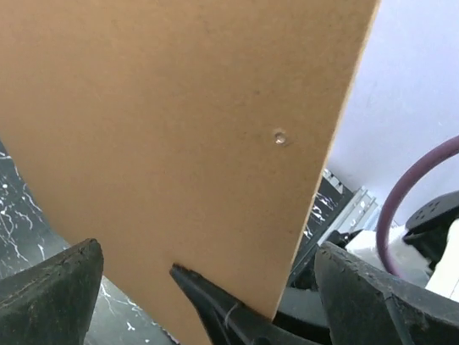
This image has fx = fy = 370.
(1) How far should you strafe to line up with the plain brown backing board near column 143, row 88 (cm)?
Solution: left 2.2 centimeters
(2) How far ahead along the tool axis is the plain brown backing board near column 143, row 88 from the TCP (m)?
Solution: 0.032 meters
